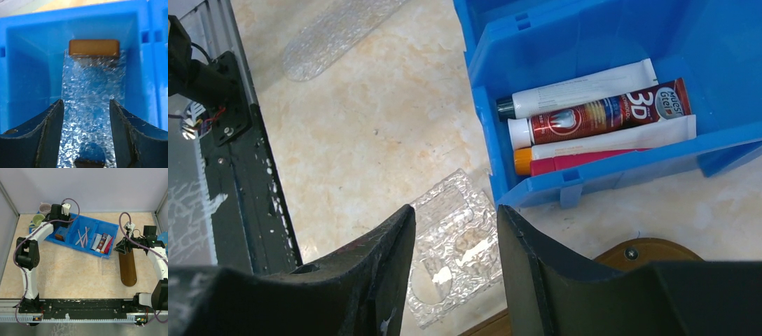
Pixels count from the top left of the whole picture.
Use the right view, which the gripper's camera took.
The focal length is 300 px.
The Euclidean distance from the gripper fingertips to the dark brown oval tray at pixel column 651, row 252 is 0.202m.
